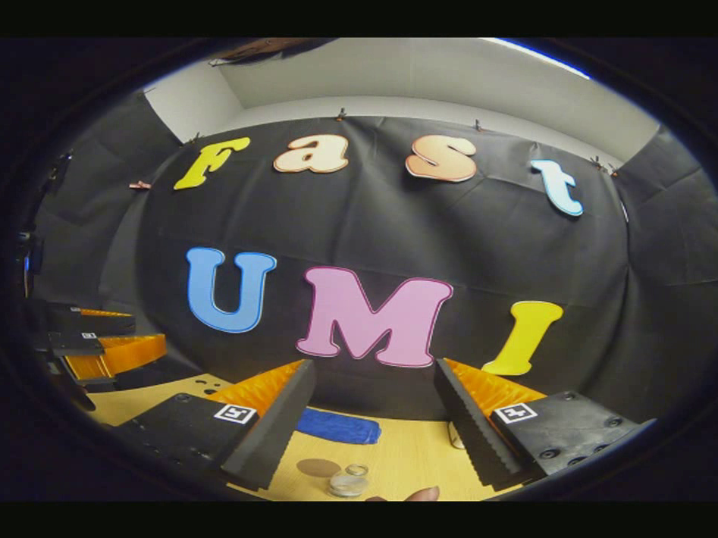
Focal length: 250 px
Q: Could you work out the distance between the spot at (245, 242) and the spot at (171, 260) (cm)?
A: I get 27.1cm.
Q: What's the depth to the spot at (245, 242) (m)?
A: That's 0.741m.
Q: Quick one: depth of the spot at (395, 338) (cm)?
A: Close to 65.3cm.
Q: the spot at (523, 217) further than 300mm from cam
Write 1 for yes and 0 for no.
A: 1
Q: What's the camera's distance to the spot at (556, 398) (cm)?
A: Roughly 6.3cm from the viewpoint.
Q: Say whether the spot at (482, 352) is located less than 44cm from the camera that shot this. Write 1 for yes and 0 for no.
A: 0
